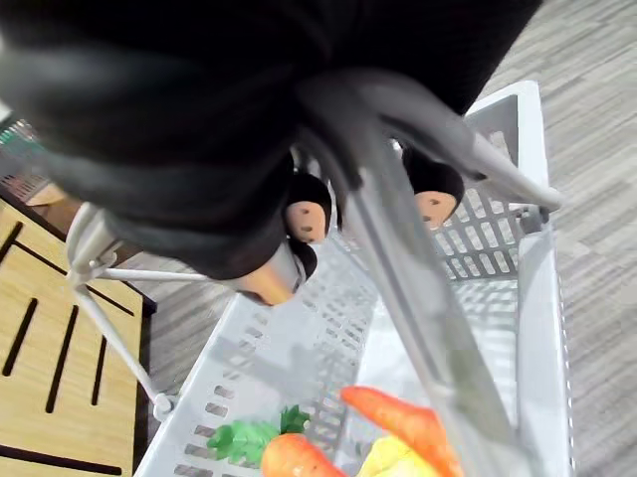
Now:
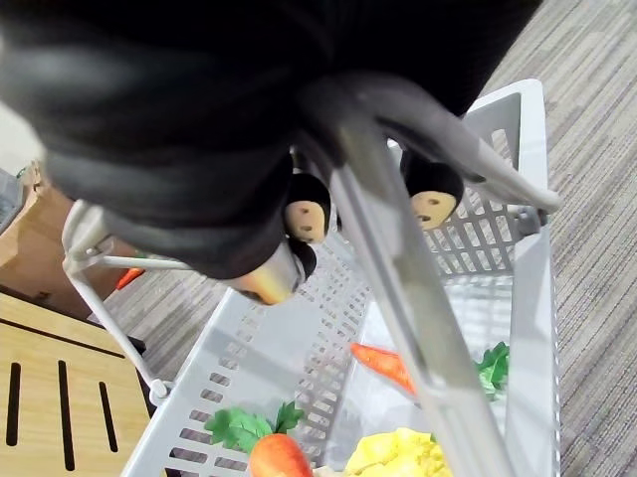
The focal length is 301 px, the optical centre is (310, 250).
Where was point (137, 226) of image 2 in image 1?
on the gripper
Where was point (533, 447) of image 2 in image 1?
out of view
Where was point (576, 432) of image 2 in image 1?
out of view
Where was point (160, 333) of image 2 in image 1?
[173, 302]
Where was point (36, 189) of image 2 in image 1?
hidden
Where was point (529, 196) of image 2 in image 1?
on the gripper
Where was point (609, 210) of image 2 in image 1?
out of view
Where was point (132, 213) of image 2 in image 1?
on the gripper
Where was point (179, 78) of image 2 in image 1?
on the gripper
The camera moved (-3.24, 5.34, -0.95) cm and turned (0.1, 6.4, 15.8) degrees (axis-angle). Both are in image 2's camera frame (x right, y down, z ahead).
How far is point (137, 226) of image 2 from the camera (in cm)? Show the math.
In image 1: it moves with the camera, so can't triangulate
Depth: about 6.6 cm
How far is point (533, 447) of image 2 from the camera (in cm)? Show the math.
In image 1: out of view, so can't triangulate
Depth: about 12.8 cm
